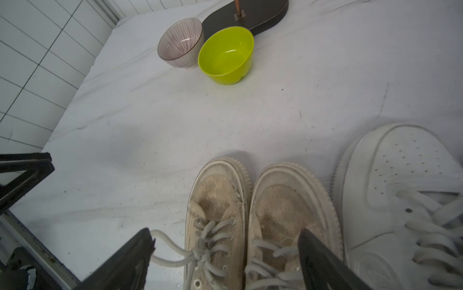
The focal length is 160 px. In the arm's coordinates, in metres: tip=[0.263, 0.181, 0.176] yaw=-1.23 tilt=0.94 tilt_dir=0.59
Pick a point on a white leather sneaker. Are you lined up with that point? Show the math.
White leather sneaker: pixel (400, 191)
Spot straight below the gripper: (255, 232)
Offset right in the picture ≈ 0.137 m
Offset up in the picture ≈ 0.033 m
Picture right, in the arm's axes = (cos(yaw), sin(yaw)) = (cos(-1.23), sin(-1.23)) = (0.334, -0.942)
Picture up, in the arm's axes = (-sin(yaw), cos(yaw)) = (0.942, 0.334)
Move = offset right × picture right + offset up × picture up = 0.137 × (0.334, -0.942) + 0.033 × (0.942, 0.334) = (0.077, -0.118) m
New position = tip + move = (0.263, 0.181) + (0.077, -0.118) = (0.340, 0.063) m
Length of the move = √(0.077² + (-0.118)²) = 0.141 m
Lined up (within 0.02 m)? 0.141 ≥ 0.02, so no
